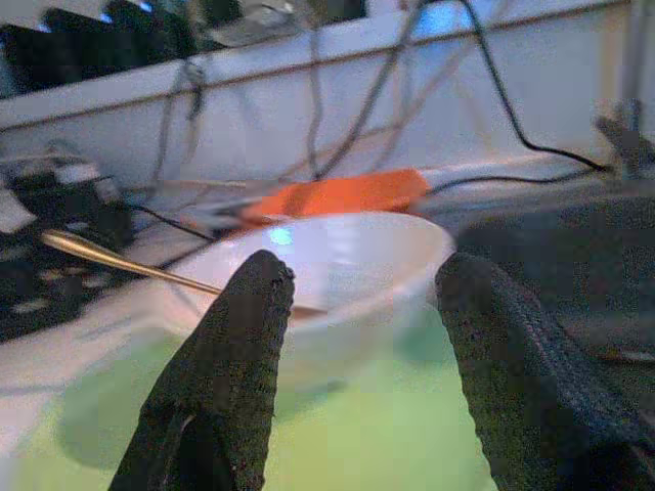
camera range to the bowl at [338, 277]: 27.0 centimetres.
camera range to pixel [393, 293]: 18.0 centimetres.
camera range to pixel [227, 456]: 6.0 centimetres.
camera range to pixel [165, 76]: 55.3 centimetres.
